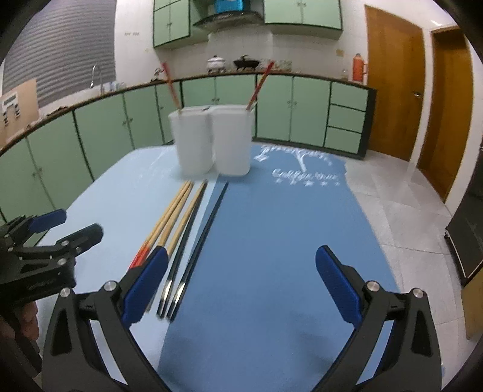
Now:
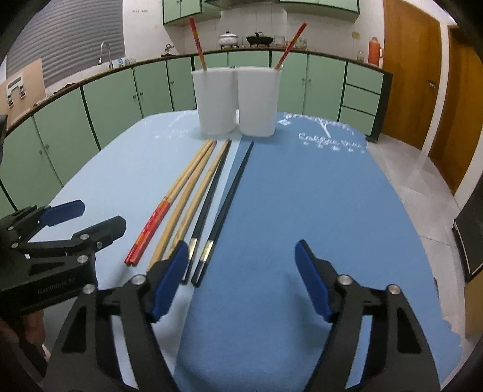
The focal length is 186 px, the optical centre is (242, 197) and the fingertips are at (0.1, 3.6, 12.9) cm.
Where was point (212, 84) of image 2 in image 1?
[188, 127]
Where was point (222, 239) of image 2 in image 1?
[194, 281]
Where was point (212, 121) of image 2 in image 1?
[191, 161]
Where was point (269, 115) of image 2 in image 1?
[242, 155]
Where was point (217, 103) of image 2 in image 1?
[194, 144]
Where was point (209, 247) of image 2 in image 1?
[181, 289]
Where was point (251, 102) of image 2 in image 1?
[225, 144]
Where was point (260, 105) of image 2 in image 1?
[234, 146]
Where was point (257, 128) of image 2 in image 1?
[232, 167]
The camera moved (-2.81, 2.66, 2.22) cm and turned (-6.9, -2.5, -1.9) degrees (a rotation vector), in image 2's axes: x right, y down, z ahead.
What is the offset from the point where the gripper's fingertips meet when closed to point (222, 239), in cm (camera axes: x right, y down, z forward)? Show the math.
In image 1: (194, 281)
Lens distortion: too large to triangulate
Depth: about 16.4 cm
Right of the camera = (x - centre x) * depth / focal length = (222 - 242) * 16.4 / 186 = -1.8 cm
Down from the camera = (y - centre y) * depth / focal length = (239 - 197) * 16.4 / 186 = 3.7 cm
From the fingertips = (right, down, depth) - fingertips = (-1.8, 3.7, 16.4) - (0.1, 3.6, 12.9) = (-1.9, 0.1, 3.5) cm
If I closed now, would that point be between the fingertips? no
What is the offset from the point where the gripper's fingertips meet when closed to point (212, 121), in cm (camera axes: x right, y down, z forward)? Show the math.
In image 1: (191, 161)
Lens distortion: too large to triangulate
Depth: about 31.7 cm
Right of the camera: about -5.4 cm
Down from the camera: about -13.8 cm
From the fingertips = (right, down, depth) - fingertips = (-5.4, -13.8, 31.7) - (0.1, 3.6, 12.9) = (-5.5, -17.4, 18.8) cm
If I closed now, would that point be between the fingertips? no
